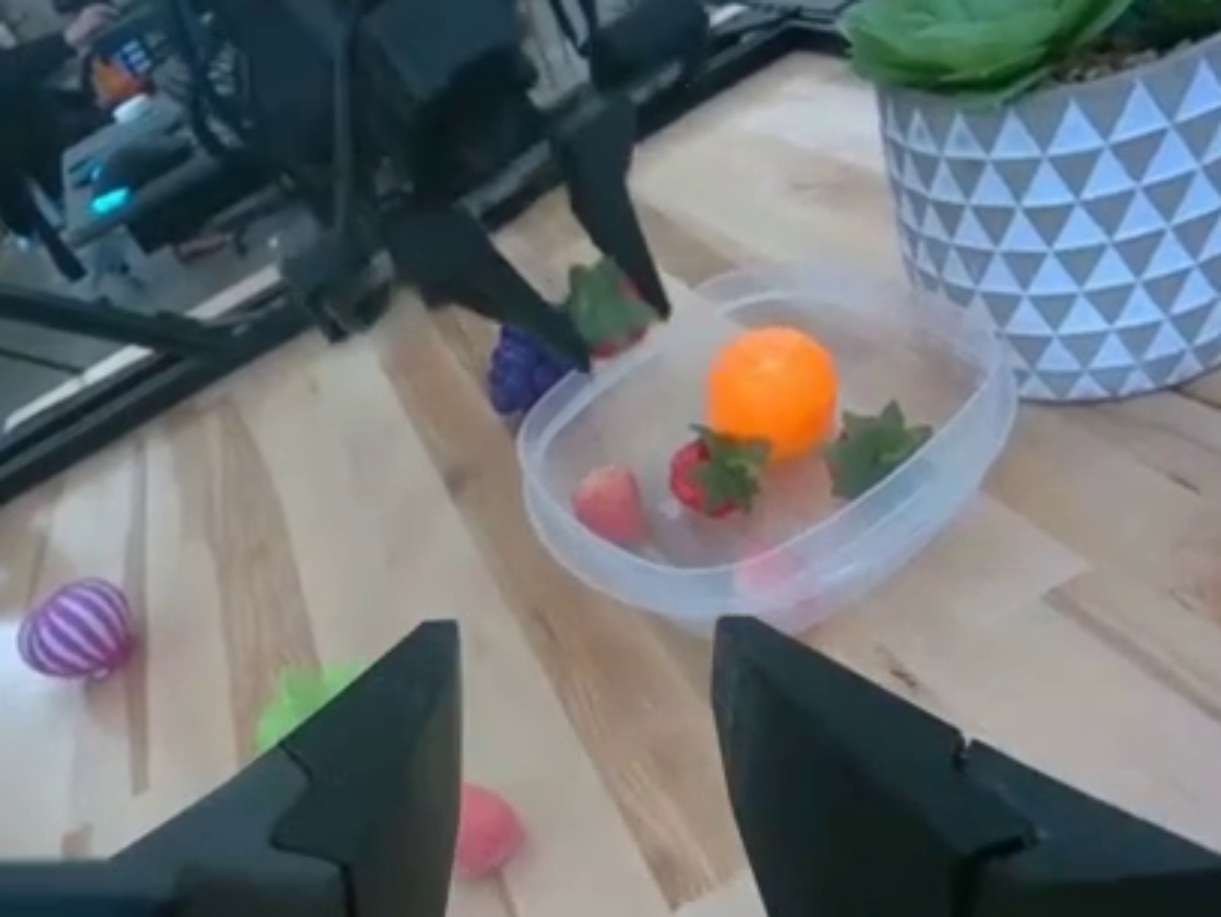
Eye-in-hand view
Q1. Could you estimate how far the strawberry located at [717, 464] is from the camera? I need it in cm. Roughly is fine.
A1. About 39 cm.

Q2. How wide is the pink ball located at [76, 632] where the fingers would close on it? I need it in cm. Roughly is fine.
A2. About 5 cm.

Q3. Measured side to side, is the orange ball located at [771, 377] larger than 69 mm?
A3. No.

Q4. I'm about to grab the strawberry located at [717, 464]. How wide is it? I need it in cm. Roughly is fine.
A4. About 4 cm.

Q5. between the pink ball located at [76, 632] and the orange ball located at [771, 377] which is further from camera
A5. The pink ball.

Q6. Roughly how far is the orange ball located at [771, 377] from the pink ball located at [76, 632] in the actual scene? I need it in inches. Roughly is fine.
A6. About 14 in.

